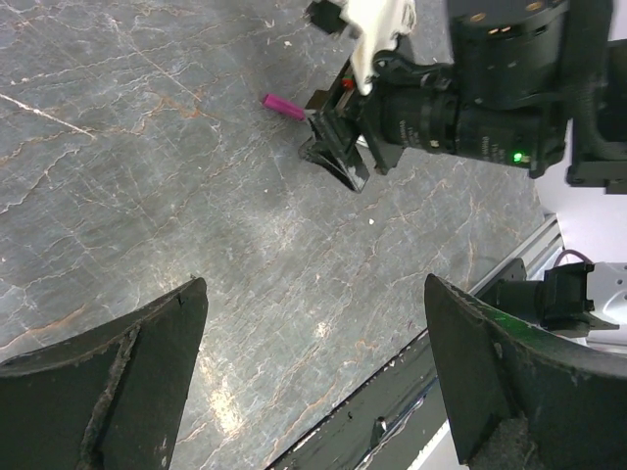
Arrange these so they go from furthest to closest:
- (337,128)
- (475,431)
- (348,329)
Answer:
1. (348,329)
2. (337,128)
3. (475,431)

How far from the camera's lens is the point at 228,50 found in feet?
1.11

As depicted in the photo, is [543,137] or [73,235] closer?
[543,137]

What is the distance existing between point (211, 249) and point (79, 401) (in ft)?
0.80

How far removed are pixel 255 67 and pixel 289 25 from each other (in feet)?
0.23

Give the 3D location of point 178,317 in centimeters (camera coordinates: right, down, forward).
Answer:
(-4.3, 2.5, 11.7)

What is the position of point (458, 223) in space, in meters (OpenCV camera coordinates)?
(0.198, -0.017, 0.544)

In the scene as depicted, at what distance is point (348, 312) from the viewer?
1.294ft

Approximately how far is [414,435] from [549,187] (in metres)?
0.56

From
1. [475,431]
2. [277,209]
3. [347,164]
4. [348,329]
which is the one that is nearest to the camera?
[475,431]

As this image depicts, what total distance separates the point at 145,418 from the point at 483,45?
0.653ft

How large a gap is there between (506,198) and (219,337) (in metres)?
0.54

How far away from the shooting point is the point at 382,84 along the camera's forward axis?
0.857 feet

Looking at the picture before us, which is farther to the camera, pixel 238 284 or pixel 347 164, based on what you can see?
pixel 238 284

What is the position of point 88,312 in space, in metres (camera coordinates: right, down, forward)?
(-0.153, 0.051, 0.252)

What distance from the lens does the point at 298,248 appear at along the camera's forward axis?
36.4 centimetres

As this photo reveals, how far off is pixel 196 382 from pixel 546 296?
44.9cm

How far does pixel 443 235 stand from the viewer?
516mm

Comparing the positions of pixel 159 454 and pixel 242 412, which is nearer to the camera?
pixel 159 454

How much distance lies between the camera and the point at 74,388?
0.07 metres

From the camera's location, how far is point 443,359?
113mm

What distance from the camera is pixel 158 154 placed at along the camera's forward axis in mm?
291

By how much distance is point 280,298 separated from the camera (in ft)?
1.14
